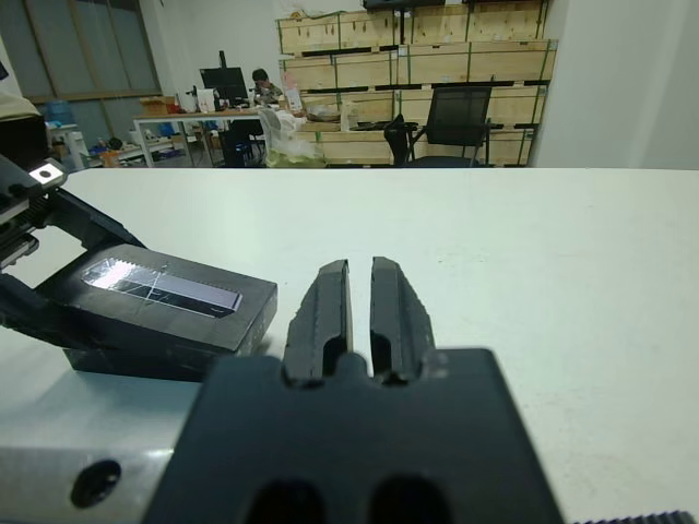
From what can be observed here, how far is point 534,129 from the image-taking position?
90.37 inches

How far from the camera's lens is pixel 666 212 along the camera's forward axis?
1.241ft

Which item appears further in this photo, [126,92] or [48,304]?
[126,92]

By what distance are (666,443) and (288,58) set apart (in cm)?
299.3

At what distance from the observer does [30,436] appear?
159mm

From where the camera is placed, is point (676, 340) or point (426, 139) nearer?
point (676, 340)

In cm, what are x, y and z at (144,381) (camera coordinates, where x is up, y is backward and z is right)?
(-6.0, -19.0, -12.7)

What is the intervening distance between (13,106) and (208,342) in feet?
6.516

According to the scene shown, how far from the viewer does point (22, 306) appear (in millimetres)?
151

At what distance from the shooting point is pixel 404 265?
0.300m

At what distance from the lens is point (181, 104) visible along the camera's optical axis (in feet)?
9.587

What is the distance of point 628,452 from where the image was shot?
140mm

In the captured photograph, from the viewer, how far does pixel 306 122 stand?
2546 millimetres

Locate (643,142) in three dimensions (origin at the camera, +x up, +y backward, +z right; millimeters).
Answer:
(727, -1678, 1494)

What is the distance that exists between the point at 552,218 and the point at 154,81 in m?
5.566

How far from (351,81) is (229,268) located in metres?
2.603

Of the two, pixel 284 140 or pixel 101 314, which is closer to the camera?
pixel 101 314
